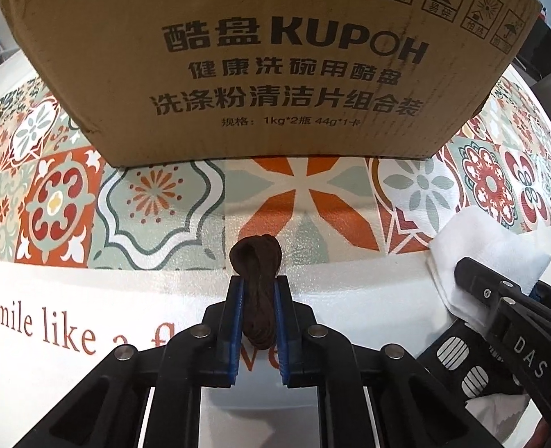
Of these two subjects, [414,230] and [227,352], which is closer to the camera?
[227,352]

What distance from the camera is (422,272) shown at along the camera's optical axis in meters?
0.138

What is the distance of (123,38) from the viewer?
61mm

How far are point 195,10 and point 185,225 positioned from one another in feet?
0.370

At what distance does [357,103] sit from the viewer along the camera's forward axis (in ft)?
0.359

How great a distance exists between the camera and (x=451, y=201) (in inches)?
6.17

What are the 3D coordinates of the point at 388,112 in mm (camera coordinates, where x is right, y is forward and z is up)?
(61, 115, 59)

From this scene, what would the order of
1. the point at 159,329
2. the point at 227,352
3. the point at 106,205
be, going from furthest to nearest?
1. the point at 106,205
2. the point at 159,329
3. the point at 227,352

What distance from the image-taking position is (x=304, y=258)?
0.138 m

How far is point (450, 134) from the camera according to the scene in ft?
0.425

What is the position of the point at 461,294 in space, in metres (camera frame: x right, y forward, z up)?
(0.120, 0.125, -0.045)

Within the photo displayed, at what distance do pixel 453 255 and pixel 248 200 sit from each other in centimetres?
13.8

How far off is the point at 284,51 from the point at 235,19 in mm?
23

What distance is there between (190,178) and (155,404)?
131 mm

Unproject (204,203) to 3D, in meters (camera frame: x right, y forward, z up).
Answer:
(-0.042, 0.145, 0.012)

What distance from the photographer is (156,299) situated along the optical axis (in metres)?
0.125

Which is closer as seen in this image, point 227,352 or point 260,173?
point 227,352

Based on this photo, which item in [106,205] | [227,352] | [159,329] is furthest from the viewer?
[106,205]

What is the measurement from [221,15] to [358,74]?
0.203 feet

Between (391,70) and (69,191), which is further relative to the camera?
(69,191)

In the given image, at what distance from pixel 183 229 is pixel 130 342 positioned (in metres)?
0.075

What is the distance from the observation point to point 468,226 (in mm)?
142

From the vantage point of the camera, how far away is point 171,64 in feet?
0.259
